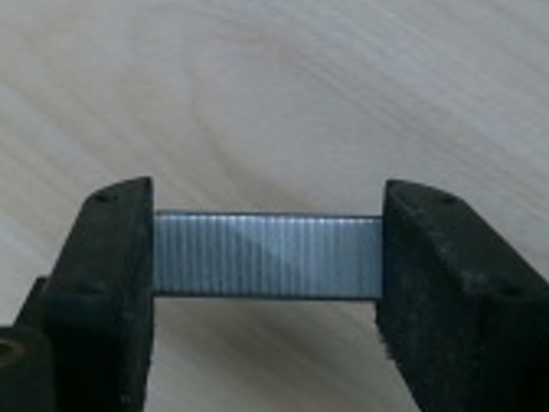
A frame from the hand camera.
In this image, which is closer: pixel <419, 17> or pixel <468, 364>?
[1] pixel <468, 364>
[2] pixel <419, 17>
[1] pixel <468, 364>
Which has more distance from the camera: pixel <292, 50> or pixel <207, 259>?
[1] pixel <292, 50>
[2] pixel <207, 259>
[1] pixel <292, 50>
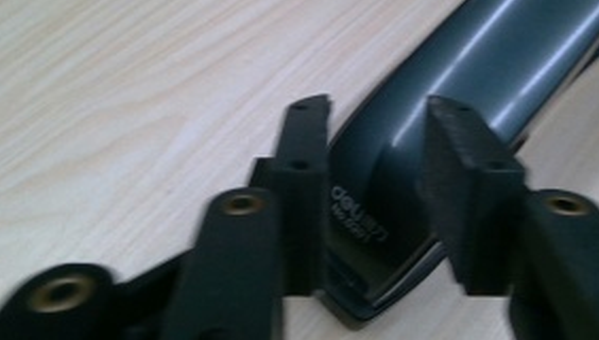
In this image, which is closer: pixel <28, 188> or pixel <77, 1>?
[1] pixel <28, 188>
[2] pixel <77, 1>
[1] pixel <28, 188>
Which has more distance from the camera: pixel <153, 49> or pixel <296, 143>?
[1] pixel <153, 49>
[2] pixel <296, 143>
[1] pixel <153, 49>
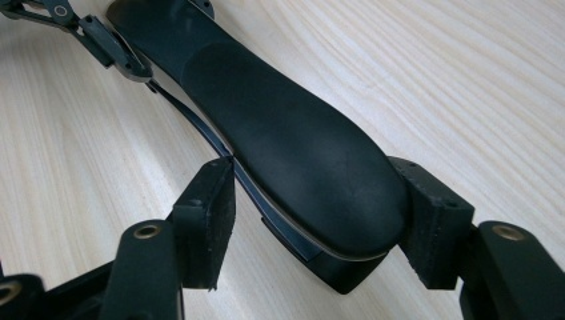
In this image, which is closer: pixel <369, 232> or pixel <256, 50>?
[1] pixel <369, 232>
[2] pixel <256, 50>
[1] pixel <369, 232>
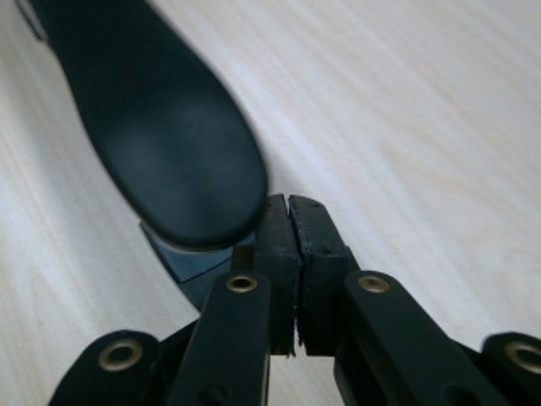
In this image, which is closer: pixel <487, 63> or pixel <293, 303>?
[1] pixel <487, 63>
[2] pixel <293, 303>
[2] pixel <293, 303>
